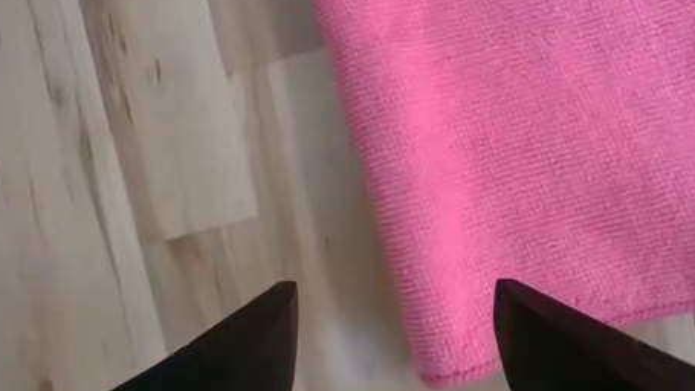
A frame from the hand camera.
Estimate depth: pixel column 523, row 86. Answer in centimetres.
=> ~16 cm
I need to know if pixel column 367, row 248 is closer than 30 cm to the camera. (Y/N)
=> Y
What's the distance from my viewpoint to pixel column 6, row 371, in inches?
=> ~7 in
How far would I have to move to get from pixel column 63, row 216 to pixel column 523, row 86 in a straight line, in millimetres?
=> ~164 mm
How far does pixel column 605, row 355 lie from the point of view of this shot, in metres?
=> ~0.07 m
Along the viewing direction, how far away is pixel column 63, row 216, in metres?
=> ~0.17 m
